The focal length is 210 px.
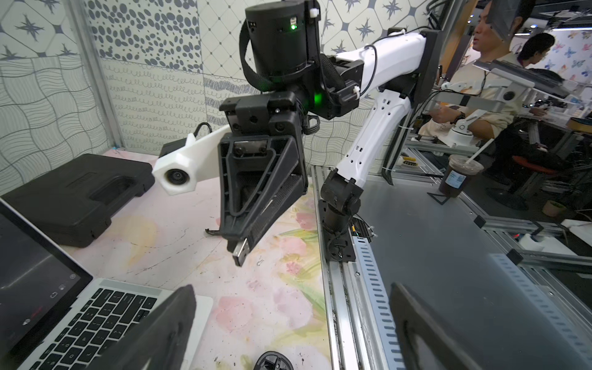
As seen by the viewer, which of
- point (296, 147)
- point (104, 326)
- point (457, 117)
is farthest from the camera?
point (457, 117)

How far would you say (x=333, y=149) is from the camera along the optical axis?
784 mm

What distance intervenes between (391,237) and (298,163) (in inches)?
19.14

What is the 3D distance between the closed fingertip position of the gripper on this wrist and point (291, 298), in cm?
34.0

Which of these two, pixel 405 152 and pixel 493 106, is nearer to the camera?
pixel 493 106

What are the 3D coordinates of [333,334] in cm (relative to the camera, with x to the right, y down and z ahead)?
(7.1, 24.8, 35.6)

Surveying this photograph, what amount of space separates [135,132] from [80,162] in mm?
278

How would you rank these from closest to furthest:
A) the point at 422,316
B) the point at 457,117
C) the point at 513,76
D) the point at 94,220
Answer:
1. the point at 422,316
2. the point at 94,220
3. the point at 513,76
4. the point at 457,117

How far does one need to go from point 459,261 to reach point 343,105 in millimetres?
520

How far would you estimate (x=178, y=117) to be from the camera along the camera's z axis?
28.98 inches

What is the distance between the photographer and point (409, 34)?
1.149 feet

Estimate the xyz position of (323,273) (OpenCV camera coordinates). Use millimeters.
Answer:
(66, 188, 445)

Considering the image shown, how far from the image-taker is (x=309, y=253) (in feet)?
1.589

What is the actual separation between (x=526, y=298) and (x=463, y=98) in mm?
512

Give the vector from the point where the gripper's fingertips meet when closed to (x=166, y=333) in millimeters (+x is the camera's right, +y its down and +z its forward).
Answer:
(-47, 3, -18)

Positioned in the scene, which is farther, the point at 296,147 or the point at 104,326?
the point at 104,326

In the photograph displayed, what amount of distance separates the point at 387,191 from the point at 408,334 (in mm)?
708

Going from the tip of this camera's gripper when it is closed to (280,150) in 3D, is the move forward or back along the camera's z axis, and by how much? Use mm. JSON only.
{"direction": "forward", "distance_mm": 69}

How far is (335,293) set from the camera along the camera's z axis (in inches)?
16.30

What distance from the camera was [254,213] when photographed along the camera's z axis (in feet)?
0.447

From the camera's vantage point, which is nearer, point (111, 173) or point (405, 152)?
point (111, 173)

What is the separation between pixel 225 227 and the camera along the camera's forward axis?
0.438 ft

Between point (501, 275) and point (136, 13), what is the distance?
1157mm

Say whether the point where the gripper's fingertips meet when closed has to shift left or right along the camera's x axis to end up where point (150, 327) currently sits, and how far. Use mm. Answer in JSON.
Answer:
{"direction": "left", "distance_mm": 48}

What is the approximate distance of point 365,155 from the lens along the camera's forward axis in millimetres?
441

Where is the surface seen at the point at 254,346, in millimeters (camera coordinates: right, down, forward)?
(-59, 245, 326)

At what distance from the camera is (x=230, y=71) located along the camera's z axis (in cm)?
65.3
